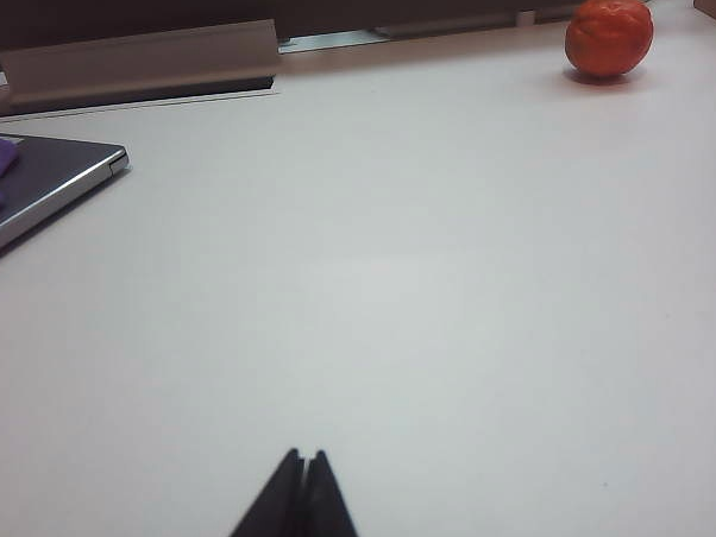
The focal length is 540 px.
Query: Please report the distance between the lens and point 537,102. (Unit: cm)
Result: Relative to the camera, point 537,102 sits at a depth of 53.0 centimetres.
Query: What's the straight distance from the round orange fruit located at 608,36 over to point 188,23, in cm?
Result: The 3D distance between the round orange fruit located at 608,36 and point 188,23 comes to 52.0 centimetres.
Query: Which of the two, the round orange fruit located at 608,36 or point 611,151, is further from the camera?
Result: Of the two, the round orange fruit located at 608,36 and point 611,151, the farther is the round orange fruit located at 608,36.
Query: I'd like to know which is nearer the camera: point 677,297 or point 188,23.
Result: Of point 677,297 and point 188,23, the lower depth value goes to point 677,297.
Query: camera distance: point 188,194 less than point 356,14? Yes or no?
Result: yes
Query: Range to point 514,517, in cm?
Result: The camera depth at point 514,517 is 20.9 centimetres.
